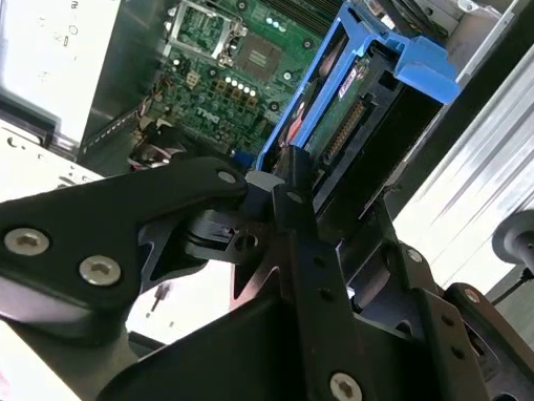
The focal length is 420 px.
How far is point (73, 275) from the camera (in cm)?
6.6
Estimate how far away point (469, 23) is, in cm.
37.2
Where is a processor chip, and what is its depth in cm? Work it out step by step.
Pixel: (258, 60)
Edges: (241, 49), (276, 67)
Span in pixels = sqrt((276 - 241)^2 + (67 - 49)^2) = 39 px
True span: about 4.0 cm
Distance = focal length * true span / span in pixels = 420 * 4.0 / 39 = 43.1 cm
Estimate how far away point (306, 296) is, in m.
0.080
